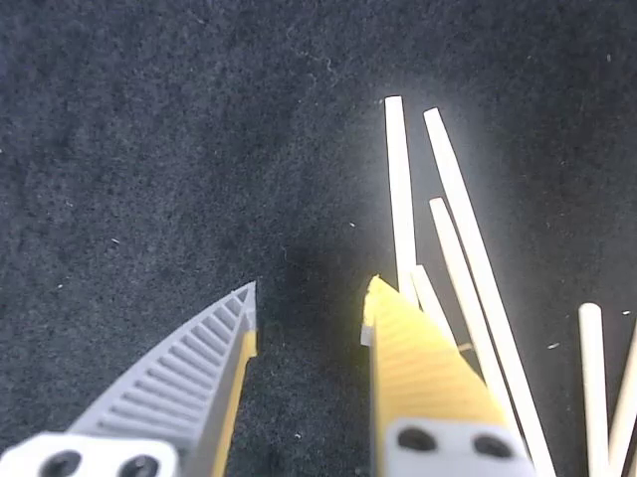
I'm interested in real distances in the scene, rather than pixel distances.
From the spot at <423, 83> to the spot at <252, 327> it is 8.3 cm.
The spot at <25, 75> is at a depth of 12.7 cm.
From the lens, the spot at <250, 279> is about 13.6 cm away.
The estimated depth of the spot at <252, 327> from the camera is 11.7 cm.
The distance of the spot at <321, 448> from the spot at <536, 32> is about 14.0 cm.
